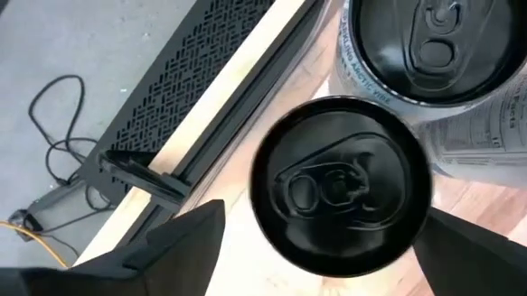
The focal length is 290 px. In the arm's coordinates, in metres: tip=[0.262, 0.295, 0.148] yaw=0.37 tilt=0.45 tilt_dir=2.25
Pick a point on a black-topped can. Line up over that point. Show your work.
Black-topped can: at (341, 188)
Where the gripper would land: (318, 215)
Error right in the image ≈ 0.008 m
Error up in the image ≈ 0.011 m
Image right, in the arm's axes = (cos(yaw), sin(yaw)) = (cos(0.37), sin(0.37)) = (0.932, 0.362)
Image up, in the arm's axes = (-sin(yaw), cos(yaw)) = (-0.362, 0.932)
Move = error right × image right + error up × image up = 0.008 × (0.932, 0.362) + 0.011 × (-0.362, 0.932) = (0.003, 0.013) m
New position = tip + move = (0.262, 0.295) + (0.003, 0.013) = (0.265, 0.308) m
Length of the move = √(0.003² + 0.013²) = 0.013 m
Lined up already (within 0.02 m)? 0.013 < 0.02, so yes
